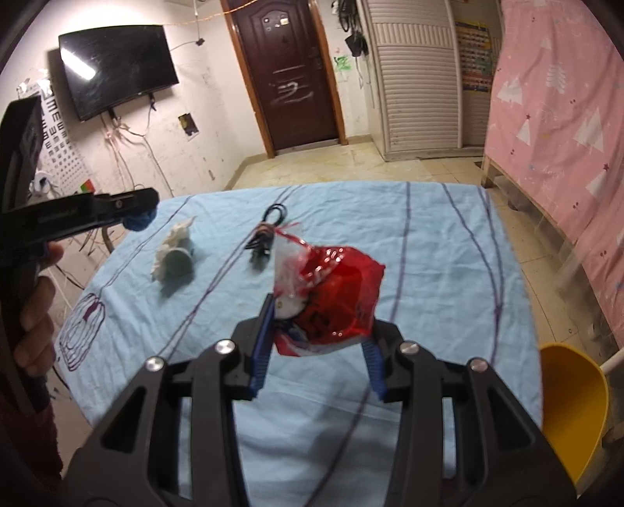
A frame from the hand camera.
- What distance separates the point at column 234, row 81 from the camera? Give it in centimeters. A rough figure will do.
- About 197 centimeters from the camera.
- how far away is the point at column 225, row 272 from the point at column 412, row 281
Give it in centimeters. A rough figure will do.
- My estimate is 18 centimeters.
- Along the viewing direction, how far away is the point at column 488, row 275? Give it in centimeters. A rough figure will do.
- About 16 centimeters from the camera.
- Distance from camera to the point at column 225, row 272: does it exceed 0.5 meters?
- Nope
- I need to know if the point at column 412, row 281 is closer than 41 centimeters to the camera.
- Yep
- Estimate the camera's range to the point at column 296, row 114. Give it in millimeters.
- Estimated at 2312 millimeters.
